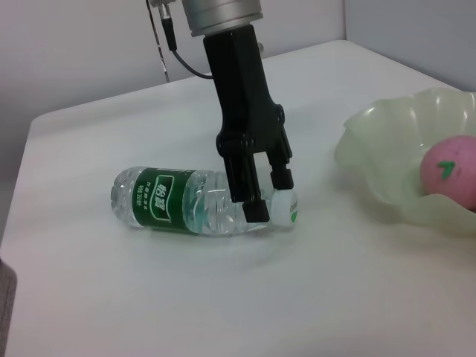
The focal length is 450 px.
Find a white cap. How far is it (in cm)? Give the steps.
Location: (284, 209)
Edges: (283, 190), (283, 227)
Apparent size = 227 − 190 = 37 px
Real size ≈ 3.3 cm
Distance = focal length × real size / apparent size = 450 × 3.3 / 37 = 40.1 cm
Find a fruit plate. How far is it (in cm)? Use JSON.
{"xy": [387, 179], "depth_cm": 45.5}
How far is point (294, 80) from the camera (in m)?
0.74
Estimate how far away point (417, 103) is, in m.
0.49
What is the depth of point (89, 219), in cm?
48.7
